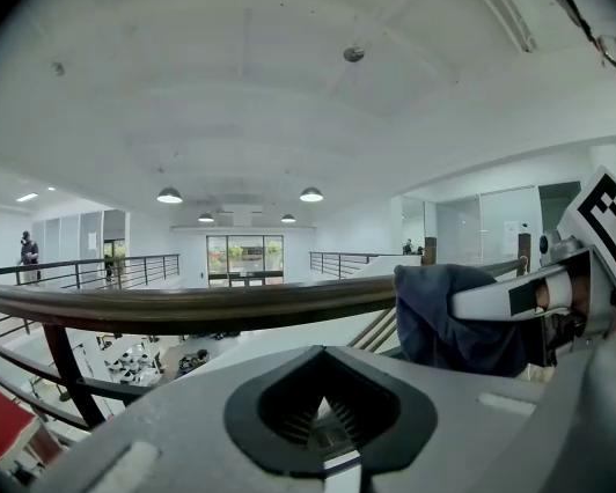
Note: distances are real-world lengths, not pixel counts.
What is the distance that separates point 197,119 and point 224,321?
392.2 cm

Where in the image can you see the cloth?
(444, 316)

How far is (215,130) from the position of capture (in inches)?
117.79

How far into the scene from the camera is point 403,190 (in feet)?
9.138

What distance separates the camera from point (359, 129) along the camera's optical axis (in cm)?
313.1

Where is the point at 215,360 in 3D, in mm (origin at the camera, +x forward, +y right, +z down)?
(1588, -1037, 1230)

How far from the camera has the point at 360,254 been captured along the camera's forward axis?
4.321m

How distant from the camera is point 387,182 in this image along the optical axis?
10.364ft

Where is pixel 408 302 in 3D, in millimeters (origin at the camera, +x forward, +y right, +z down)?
(147, 96, 53)

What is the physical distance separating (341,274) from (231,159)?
4464 millimetres

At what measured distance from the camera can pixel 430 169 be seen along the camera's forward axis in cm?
220.6

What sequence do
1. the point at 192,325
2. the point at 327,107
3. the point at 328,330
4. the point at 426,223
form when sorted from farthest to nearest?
the point at 426,223, the point at 327,107, the point at 328,330, the point at 192,325

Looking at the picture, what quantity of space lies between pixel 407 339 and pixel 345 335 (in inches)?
83.22

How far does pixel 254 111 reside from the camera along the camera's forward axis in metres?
2.702

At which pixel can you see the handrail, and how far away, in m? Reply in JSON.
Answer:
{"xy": [177, 307], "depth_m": 0.257}

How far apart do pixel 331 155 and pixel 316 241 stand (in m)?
4.123

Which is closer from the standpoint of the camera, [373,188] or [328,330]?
[328,330]

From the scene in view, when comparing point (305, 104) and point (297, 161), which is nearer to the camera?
point (305, 104)

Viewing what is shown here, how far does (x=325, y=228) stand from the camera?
6.653 meters
